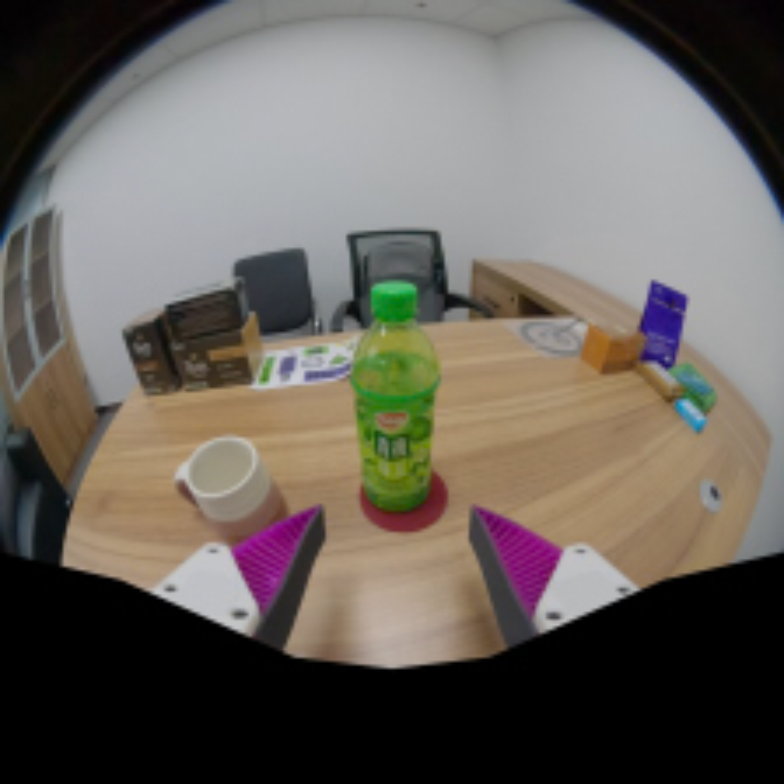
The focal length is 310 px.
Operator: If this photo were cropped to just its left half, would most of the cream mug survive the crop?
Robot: yes
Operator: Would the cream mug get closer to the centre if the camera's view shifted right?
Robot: no
